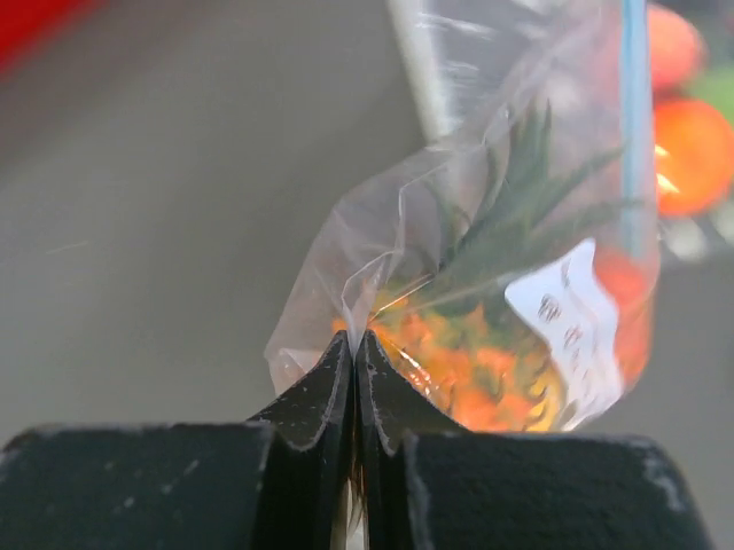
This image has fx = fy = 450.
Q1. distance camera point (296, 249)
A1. 0.292 meters.

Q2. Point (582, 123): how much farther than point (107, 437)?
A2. 0.260 meters.

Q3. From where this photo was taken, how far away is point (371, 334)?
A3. 0.139 meters.

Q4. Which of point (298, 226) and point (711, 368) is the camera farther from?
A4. Point (711, 368).

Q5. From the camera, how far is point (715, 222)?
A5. 0.334 meters.

